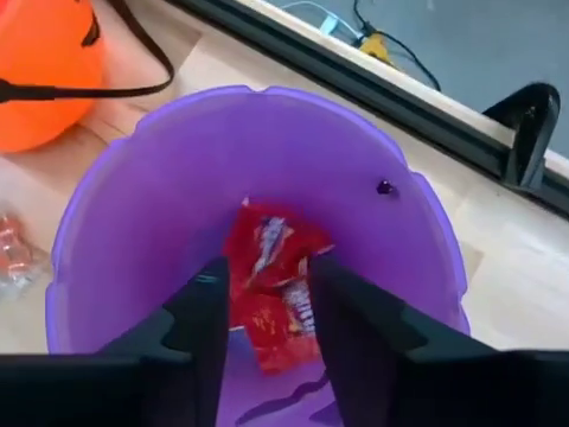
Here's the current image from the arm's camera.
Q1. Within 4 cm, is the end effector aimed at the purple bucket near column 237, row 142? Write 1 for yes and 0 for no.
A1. 1

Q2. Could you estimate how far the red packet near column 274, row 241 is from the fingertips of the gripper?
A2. 15.1 cm

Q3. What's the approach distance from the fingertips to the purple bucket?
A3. 11.0 cm

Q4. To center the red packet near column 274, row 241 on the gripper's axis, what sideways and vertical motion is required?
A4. right by 1.1 cm, then down by 5.5 cm

